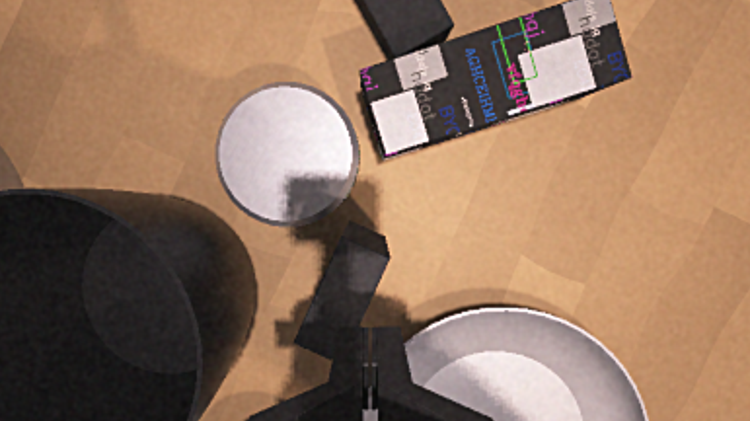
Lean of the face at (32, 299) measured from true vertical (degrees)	7°
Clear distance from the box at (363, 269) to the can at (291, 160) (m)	0.012 m
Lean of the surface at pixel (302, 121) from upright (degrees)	90°
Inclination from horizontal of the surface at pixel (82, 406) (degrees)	84°
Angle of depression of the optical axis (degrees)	86°
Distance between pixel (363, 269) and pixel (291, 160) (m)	0.079 m
